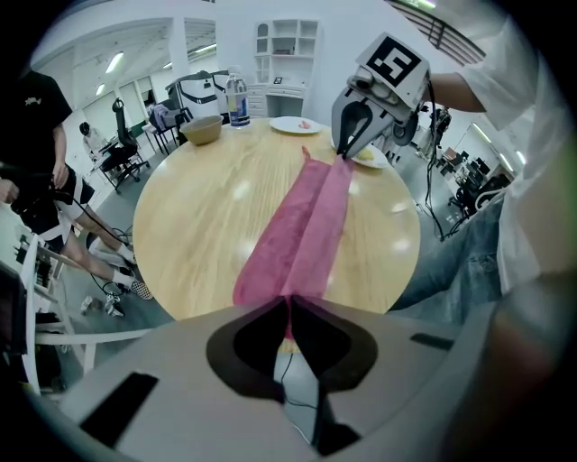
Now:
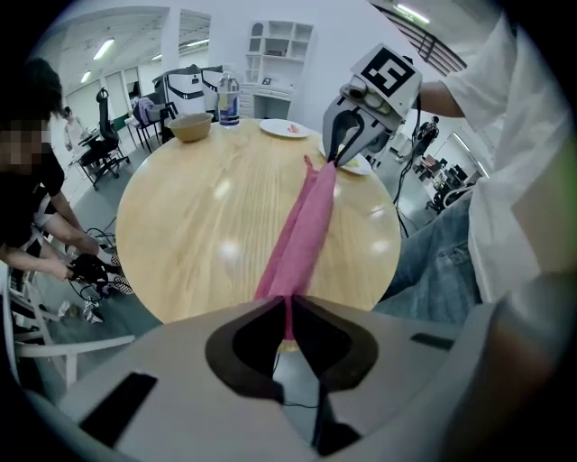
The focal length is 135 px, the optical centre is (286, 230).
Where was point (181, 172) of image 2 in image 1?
[194, 174]
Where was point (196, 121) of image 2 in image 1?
[207, 124]
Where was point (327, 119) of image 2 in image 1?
[336, 111]
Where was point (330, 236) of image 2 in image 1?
[341, 234]
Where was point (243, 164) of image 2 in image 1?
[253, 163]
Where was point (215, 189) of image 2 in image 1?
[227, 188]
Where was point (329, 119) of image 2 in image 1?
[337, 111]
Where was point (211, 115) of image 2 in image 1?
[221, 118]
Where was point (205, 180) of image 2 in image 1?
[216, 180]
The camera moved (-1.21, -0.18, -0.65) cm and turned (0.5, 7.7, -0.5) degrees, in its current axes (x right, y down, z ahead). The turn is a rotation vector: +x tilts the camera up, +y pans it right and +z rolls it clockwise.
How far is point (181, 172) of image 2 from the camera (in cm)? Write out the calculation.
Same point in image 1: (194, 174)
Lens distortion: too large to triangulate
Estimated depth ≈ 20.6 cm
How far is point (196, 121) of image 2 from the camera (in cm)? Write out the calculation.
Same point in image 1: (207, 124)
Lens distortion: too large to triangulate
Estimated depth ≈ 26.7 cm
